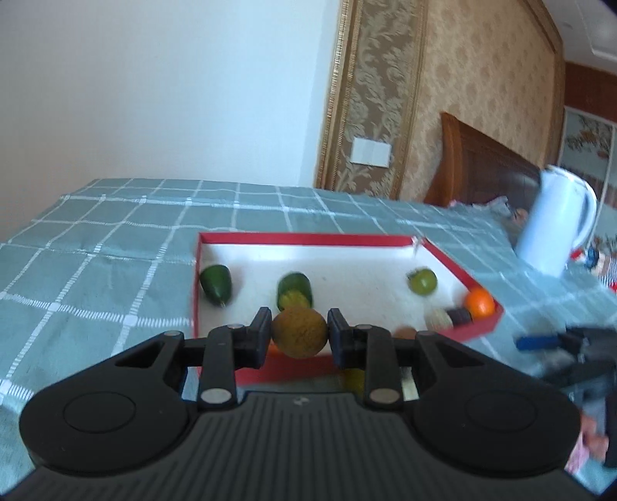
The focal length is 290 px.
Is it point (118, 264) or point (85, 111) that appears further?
point (85, 111)

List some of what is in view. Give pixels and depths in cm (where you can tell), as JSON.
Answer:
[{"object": "white kettle", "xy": [555, 224]}, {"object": "red tray", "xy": [305, 238], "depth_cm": 36.0}, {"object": "round brown fruit", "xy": [299, 332], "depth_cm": 13.0}]

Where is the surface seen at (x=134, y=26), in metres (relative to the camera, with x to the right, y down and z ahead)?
(-0.476, -0.619, 0.536)

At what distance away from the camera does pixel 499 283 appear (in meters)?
0.393

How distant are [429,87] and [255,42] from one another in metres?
0.754

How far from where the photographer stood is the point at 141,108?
0.666 metres

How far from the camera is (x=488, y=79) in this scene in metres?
1.169

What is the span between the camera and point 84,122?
1.961 ft

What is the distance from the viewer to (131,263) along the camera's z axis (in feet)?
0.965

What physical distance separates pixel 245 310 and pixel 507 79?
6.620ft

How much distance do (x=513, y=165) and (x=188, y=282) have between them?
2.059 meters

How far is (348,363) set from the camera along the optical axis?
10.1cm

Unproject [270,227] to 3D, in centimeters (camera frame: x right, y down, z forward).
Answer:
(-4.9, -2.5, 45.6)

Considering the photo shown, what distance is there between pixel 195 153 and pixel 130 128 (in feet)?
0.726

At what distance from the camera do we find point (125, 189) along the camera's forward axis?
20.71 inches

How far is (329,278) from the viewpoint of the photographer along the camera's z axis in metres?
0.335

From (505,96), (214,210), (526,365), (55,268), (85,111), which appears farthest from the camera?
(505,96)

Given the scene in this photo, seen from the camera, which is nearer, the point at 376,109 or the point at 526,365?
the point at 526,365
